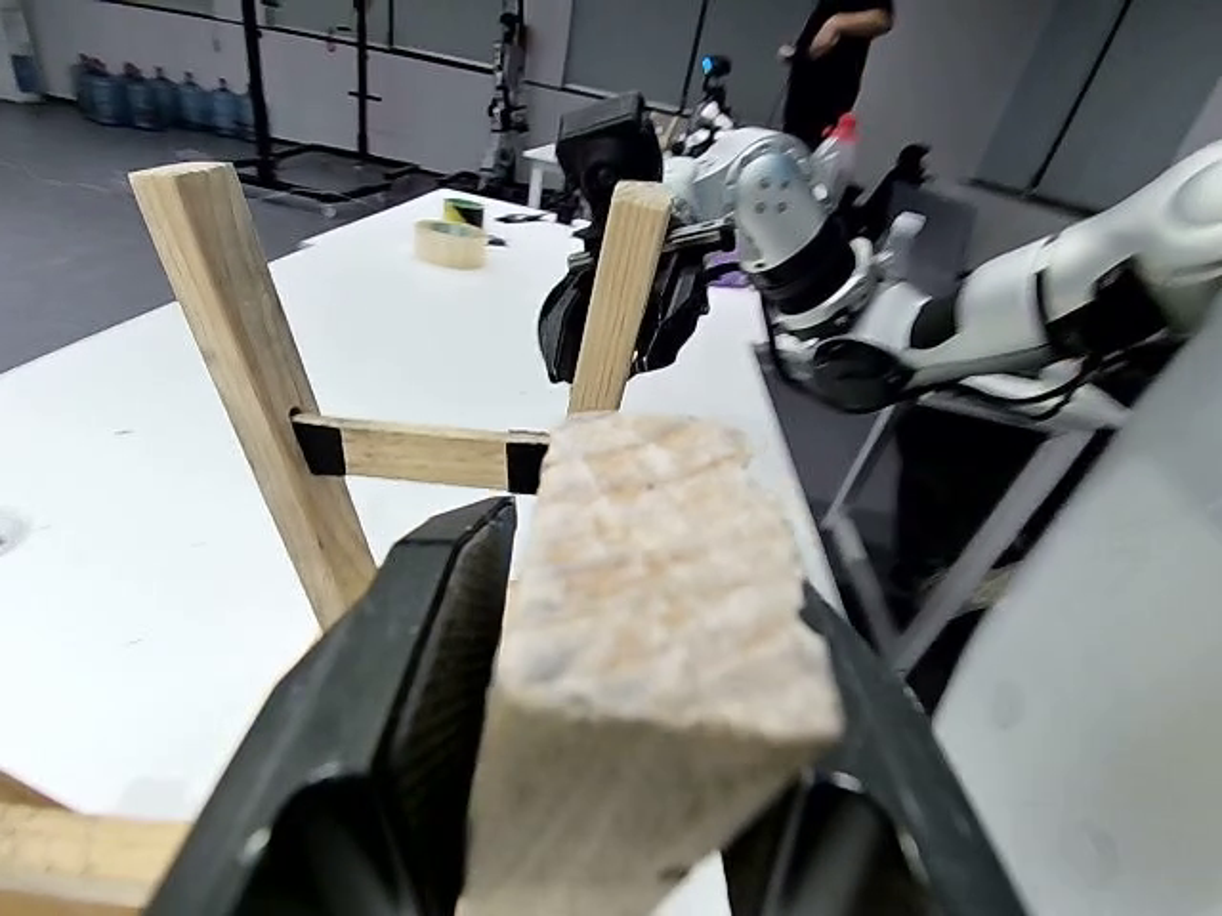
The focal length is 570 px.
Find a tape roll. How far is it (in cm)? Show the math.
Position in the image: (455, 247)
Opposite edges: (414, 240), (486, 249)
Size in the image = sqrt((486 - 414)**2 + (249 - 240)**2) = 73 px
Actual size ~ 11.2 cm
Depth = focal length * actual size / size in the image = 570 * 11.2 / 73 = 87.5 cm
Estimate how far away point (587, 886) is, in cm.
6.4
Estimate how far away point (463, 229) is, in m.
0.951
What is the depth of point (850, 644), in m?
0.064
